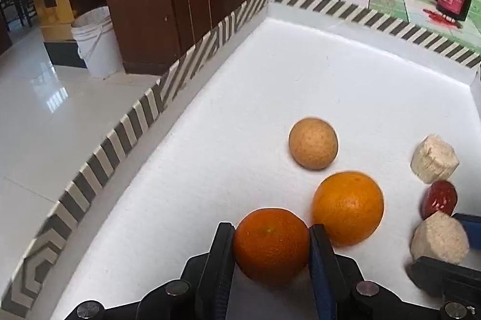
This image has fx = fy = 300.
Direction check: does moving the small deep-orange tangerine to the larger orange at (x=347, y=208) mean going left or right in the image?
=> Right.
one word, left or right: which side of the tan round fruit at (x=313, y=143) is the white tray at (x=225, y=99) on in the picture?
=> Left.
To get to the larger orange at (x=347, y=208), what vertical direction in the photo does the dark perfume bottle need to move in?
=> Down.
I need the white tray at (x=225, y=99) at the dark perfume bottle. Do I move it left or right in the picture?
=> Right.
Is the tan round fruit at (x=313, y=143) a place that the dark perfume bottle reaches by moving closer to the camera or farther from the camera?
=> Closer.
